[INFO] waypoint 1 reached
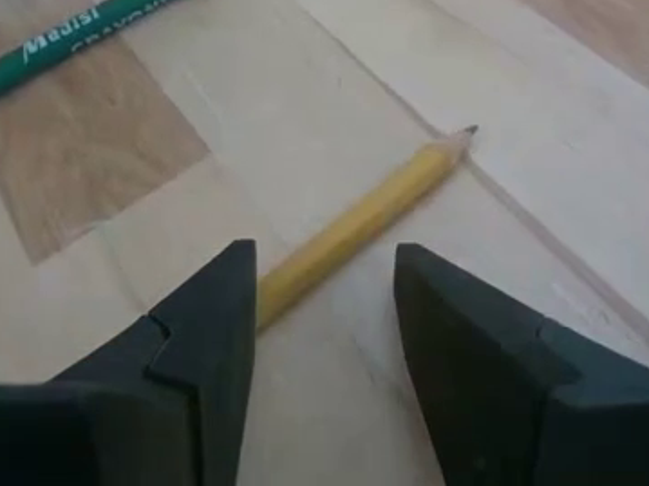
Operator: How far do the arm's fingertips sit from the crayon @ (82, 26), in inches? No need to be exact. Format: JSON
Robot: {"answer_in": 4}
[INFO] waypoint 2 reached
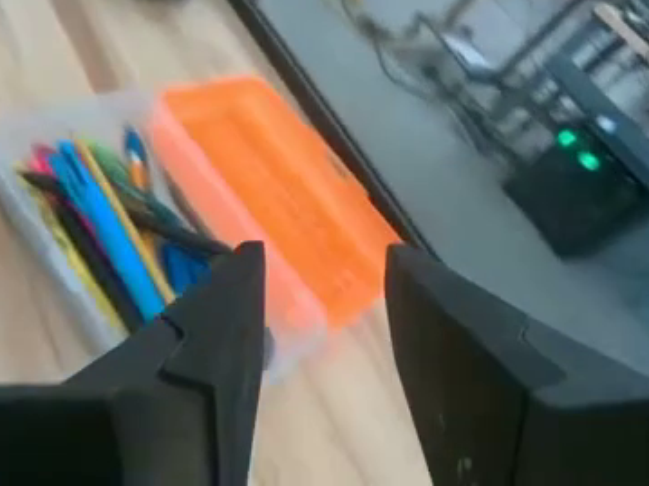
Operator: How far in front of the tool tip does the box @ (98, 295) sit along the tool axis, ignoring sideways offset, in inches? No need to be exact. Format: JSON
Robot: {"answer_in": 7}
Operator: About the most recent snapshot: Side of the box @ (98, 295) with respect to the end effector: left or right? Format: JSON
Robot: {"answer": "left"}
